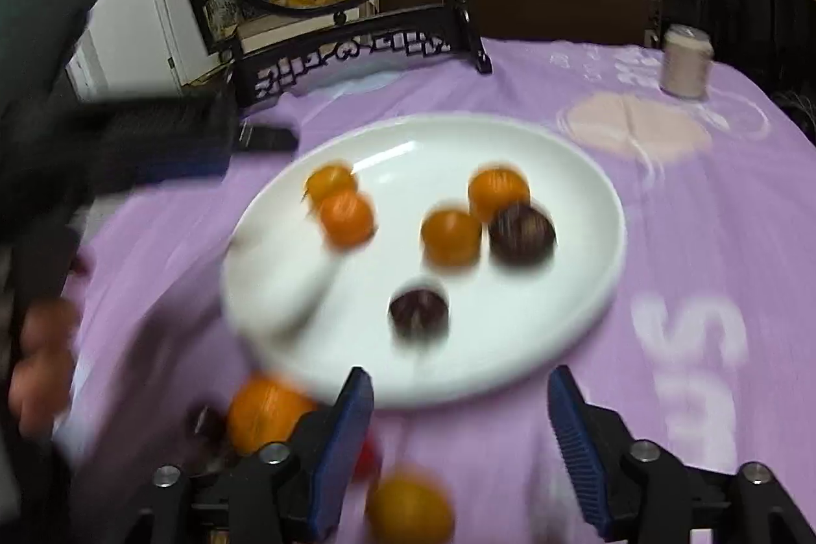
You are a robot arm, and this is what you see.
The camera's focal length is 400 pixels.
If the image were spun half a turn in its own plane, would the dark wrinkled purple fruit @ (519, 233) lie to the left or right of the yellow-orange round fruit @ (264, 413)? Left.
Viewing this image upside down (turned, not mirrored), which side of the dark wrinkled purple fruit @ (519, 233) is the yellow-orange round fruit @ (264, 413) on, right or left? Right.
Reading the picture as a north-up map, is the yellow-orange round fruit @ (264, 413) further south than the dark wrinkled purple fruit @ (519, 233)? Yes.
